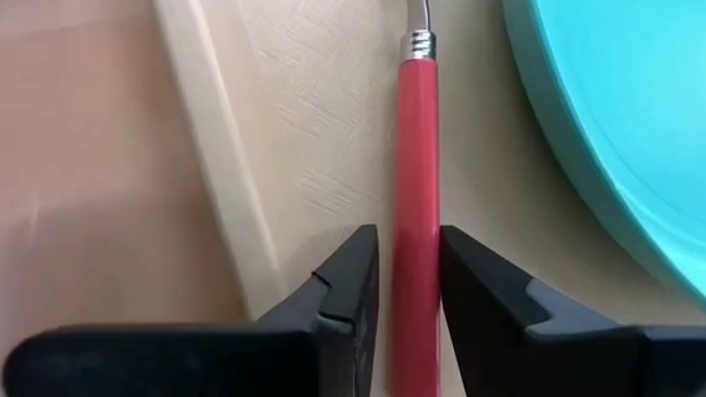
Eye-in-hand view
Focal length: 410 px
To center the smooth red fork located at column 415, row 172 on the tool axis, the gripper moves 0.1 cm left and 2.1 cm up.
